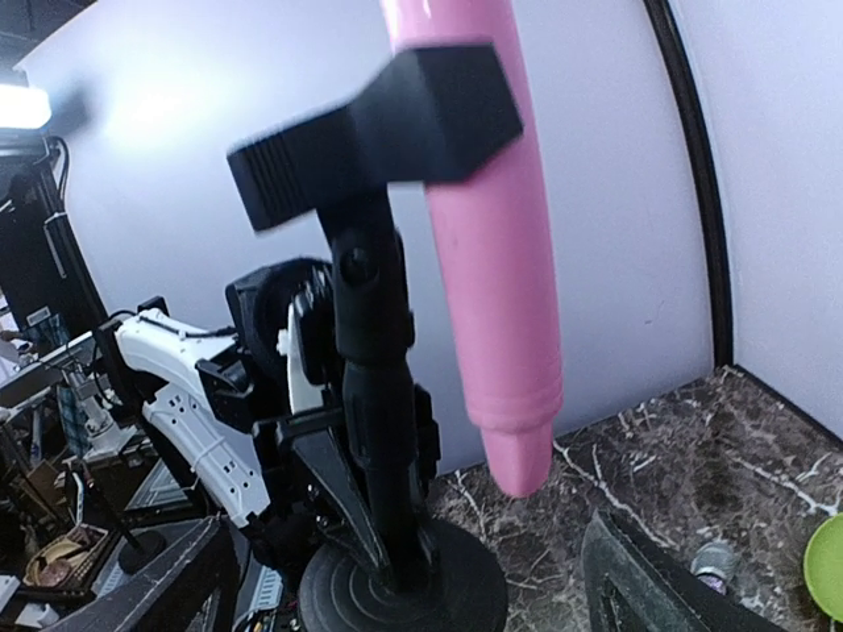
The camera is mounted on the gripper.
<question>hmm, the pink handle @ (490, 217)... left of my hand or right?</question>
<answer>Right, judging by the image.</answer>
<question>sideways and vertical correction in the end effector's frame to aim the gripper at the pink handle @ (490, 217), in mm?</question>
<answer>It's 19 mm to the right and 63 mm up in the gripper's frame.</answer>
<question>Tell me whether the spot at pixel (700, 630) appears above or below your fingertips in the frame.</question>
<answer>The spot at pixel (700, 630) appears below the fingertips in the frame.</answer>
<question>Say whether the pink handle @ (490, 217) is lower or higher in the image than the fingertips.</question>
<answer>In the image, the pink handle @ (490, 217) appears higher than the fingertips.</answer>
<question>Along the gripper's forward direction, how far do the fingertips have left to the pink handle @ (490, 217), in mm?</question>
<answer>46 mm more.</answer>
